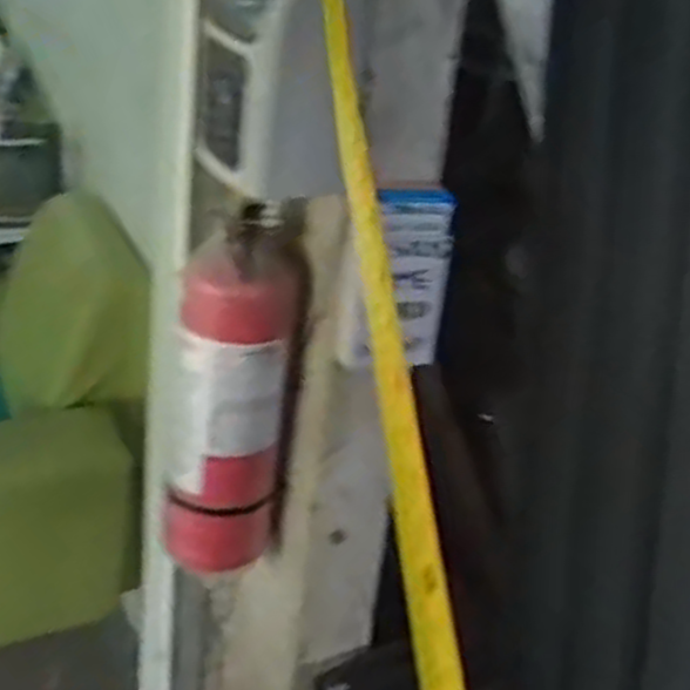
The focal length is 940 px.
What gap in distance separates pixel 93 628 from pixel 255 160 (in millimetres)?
1266

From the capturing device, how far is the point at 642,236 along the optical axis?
2.091 feet

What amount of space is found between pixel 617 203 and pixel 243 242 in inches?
19.67

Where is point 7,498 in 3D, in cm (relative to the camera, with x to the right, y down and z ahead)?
(-61.7, 27.8, 176.2)

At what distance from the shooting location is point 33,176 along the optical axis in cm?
214.4

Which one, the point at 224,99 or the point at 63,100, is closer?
the point at 224,99

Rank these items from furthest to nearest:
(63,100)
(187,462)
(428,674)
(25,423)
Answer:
(63,100) > (25,423) > (187,462) > (428,674)

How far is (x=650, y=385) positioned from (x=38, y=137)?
1.808 m

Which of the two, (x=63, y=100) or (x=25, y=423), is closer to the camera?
(x=25, y=423)

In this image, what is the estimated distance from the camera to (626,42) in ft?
2.019

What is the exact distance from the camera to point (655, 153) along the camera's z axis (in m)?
0.605

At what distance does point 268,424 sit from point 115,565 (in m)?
0.836

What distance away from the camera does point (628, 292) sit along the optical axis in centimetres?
65.9

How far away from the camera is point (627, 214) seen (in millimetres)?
637

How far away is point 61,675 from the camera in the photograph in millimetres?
1887

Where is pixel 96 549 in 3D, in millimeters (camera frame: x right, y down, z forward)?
(-463, 381, 1798)

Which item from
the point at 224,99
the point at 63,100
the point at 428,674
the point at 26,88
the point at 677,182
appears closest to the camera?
the point at 428,674

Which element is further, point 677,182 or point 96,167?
point 96,167

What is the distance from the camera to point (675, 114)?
581 mm

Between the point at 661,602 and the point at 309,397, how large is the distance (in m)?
0.498

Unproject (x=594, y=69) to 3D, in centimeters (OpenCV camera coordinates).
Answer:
(18.2, -20.1, 66.5)

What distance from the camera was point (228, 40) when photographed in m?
0.900

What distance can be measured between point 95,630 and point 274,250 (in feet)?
3.713
